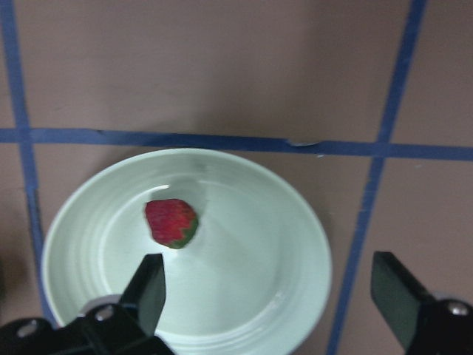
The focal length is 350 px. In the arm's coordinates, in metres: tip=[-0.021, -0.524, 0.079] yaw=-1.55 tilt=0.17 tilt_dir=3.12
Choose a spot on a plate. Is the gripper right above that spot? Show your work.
Plate: pixel (248, 282)
Going straight down, the gripper lands at: (263, 196)
Offset right in the picture ≈ -0.010 m
Offset up in the picture ≈ -0.072 m
Picture right, in the arm's axes = (cos(yaw), sin(yaw)) = (cos(-1.55), sin(-1.55)) = (0.021, -1.000)
Picture up, in the arm's axes = (-sin(yaw), cos(yaw)) = (1.000, 0.021)
Move = offset right · picture right + offset up · picture up = -0.010 · (0.021, -1.000) + (-0.072) · (1.000, 0.021) = (-0.072, 0.008) m
Target = tip + move = (-0.021, -0.524) + (-0.072, 0.008) = (-0.093, -0.516) m
Distance to move = √((-0.072)² + 0.008²) = 0.072 m
Lined up (within 0.02 m)? 0.072 ≥ 0.02, so no
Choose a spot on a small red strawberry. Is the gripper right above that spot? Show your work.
Small red strawberry: pixel (173, 221)
Going straight down, the gripper lands at: (263, 196)
Offset right in the picture ≈ -0.059 m
Offset up in the picture ≈ -0.015 m
Picture right, in the arm's axes = (cos(yaw), sin(yaw)) = (cos(-1.55), sin(-1.55)) = (0.021, -1.000)
Picture up, in the arm's axes = (-sin(yaw), cos(yaw)) = (1.000, 0.021)
Move = offset right · picture right + offset up · picture up = -0.059 · (0.021, -1.000) + (-0.015) · (1.000, 0.021) = (-0.016, 0.059) m
Target = tip + move = (-0.021, -0.524) + (-0.016, 0.059) = (-0.037, -0.465) m
Distance to move = √((-0.016)² + 0.059²) = 0.061 m
Lined up (within 0.02 m)? 0.061 ≥ 0.02, so no
